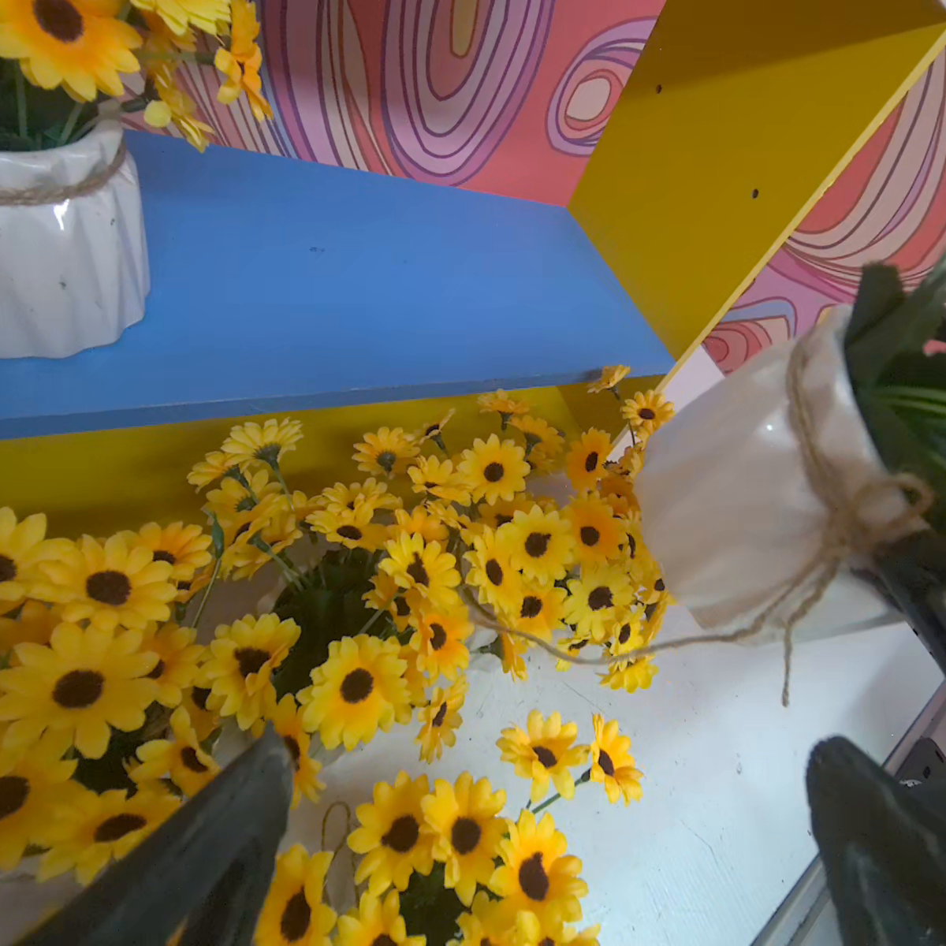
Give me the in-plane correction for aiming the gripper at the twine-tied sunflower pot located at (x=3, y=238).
Left by 18.4 centimeters, up by 7.2 centimeters
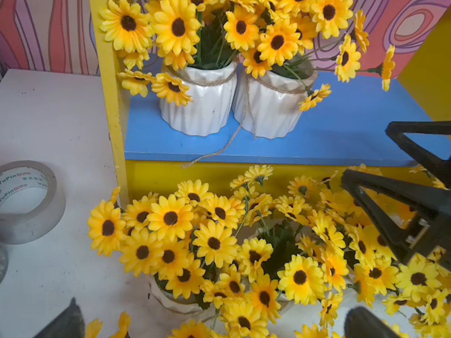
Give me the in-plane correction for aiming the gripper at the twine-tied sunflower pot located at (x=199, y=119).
Left by 1.5 centimeters, up by 0.0 centimeters
